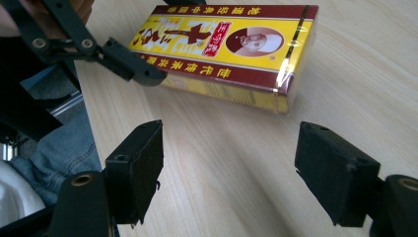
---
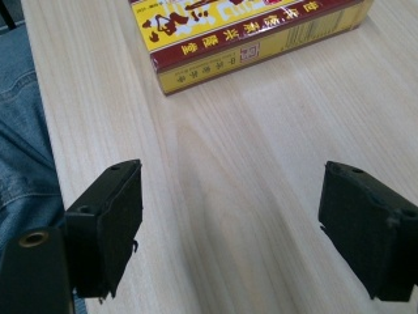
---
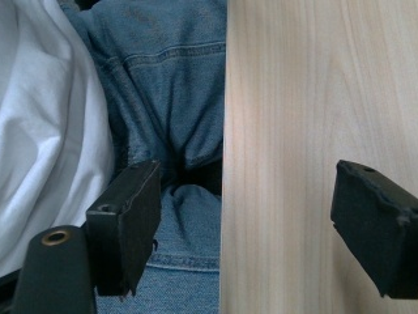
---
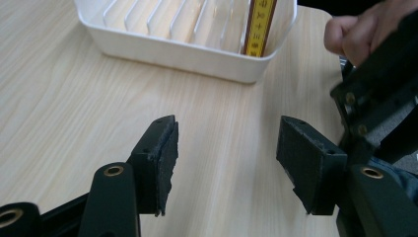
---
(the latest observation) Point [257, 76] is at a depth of 25.5 centimeters.
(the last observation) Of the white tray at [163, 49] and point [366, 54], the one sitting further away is the white tray at [163, 49].
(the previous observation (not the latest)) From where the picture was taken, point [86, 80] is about 21.6 centimeters away.
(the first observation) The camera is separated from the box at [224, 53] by 12.3 centimeters.
